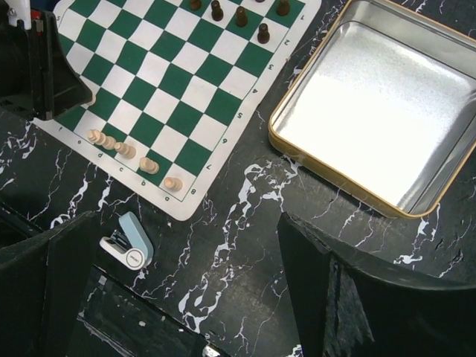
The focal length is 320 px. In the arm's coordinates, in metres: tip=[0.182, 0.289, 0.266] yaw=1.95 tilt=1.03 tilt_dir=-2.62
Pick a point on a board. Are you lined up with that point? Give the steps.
Board: at (178, 70)
Spot straight below the gripper: (241, 223)
Gap right in the picture ≈ -0.077 m
Gap up in the picture ≈ 0.201 m
Picture right, in the arm's axes = (cos(yaw), sin(yaw)) = (cos(1.95), sin(1.95)) = (-0.370, 0.929)
Picture up, in the arm's axes = (-sin(yaw), cos(yaw)) = (-0.929, -0.370)
Move = gap right × picture right + gap up × picture up = -0.077 × (-0.370, 0.929) + 0.201 × (-0.929, -0.370) = (-0.158, -0.146) m
Goal = tip + move = (0.182, 0.289) + (-0.158, -0.146) = (0.024, 0.143) m
Length of the move = √((-0.158)² + (-0.146)²) = 0.215 m
Lined up (within 0.02 m)? 0.215 ≥ 0.02, so no
